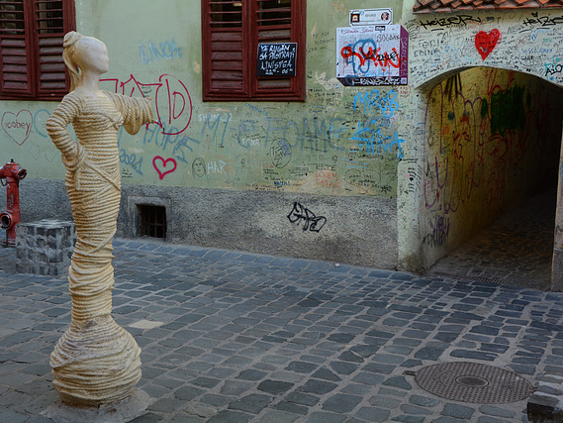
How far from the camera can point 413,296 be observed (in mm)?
7238

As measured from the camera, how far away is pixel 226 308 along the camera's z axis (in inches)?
265

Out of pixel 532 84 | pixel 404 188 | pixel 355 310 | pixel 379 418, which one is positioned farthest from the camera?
pixel 532 84

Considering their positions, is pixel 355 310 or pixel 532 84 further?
pixel 532 84

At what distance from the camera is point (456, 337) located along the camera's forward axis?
5.90 m

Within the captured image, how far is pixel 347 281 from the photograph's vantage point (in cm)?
790

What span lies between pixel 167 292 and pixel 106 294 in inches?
116

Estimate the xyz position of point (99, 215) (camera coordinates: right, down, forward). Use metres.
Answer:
(-1.23, 0.03, 4.29)

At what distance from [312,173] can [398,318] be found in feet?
9.53

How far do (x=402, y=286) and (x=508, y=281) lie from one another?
1405mm

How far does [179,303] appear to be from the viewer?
689cm

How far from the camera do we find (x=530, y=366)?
5.20 m

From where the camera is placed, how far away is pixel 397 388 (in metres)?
4.77

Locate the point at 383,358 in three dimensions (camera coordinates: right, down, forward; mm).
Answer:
(872, 1253, 5373)

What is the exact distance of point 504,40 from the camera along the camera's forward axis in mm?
7333

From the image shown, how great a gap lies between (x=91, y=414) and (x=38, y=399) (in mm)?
572

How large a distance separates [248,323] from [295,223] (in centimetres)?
284

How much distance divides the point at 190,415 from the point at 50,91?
24.8ft

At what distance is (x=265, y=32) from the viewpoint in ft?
28.9

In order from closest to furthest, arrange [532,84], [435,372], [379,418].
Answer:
1. [379,418]
2. [435,372]
3. [532,84]

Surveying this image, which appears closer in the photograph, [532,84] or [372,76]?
[372,76]

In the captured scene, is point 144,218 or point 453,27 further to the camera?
point 144,218

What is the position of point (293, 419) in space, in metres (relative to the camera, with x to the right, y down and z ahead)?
(0.08, 1.41, 4.27)
